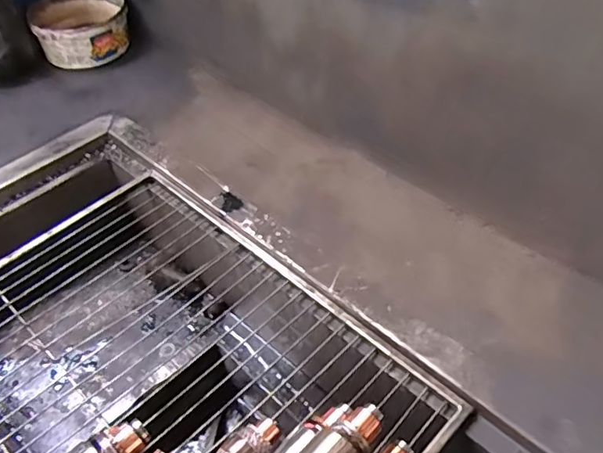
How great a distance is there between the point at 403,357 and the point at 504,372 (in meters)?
0.115

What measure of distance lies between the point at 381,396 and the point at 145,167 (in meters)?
0.559

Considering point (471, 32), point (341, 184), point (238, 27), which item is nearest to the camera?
point (471, 32)

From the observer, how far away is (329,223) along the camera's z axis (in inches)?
30.70

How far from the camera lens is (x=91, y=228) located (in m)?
0.812

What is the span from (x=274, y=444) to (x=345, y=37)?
0.539 metres

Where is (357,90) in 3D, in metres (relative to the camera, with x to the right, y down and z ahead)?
(0.079, -0.197, 0.794)

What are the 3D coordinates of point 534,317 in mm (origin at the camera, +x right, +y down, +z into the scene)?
(287, 113, 676)

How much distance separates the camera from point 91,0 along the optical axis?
3.717 feet

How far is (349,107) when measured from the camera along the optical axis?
2.682 ft

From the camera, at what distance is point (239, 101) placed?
978mm

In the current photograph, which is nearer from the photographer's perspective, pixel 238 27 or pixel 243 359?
pixel 243 359

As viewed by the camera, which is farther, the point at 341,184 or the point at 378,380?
the point at 341,184

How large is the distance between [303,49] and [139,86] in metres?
0.387

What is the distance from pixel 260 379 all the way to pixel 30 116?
2.108 feet

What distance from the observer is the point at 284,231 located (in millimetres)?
779

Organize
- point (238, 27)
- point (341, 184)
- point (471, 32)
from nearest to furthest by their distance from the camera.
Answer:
point (471, 32)
point (341, 184)
point (238, 27)

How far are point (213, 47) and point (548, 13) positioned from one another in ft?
1.930

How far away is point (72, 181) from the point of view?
0.918 metres

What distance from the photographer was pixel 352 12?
73.1cm

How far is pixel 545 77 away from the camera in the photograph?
61.1cm

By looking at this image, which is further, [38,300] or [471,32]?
[38,300]

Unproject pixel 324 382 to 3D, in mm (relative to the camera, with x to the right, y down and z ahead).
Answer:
(28, 192, 648)
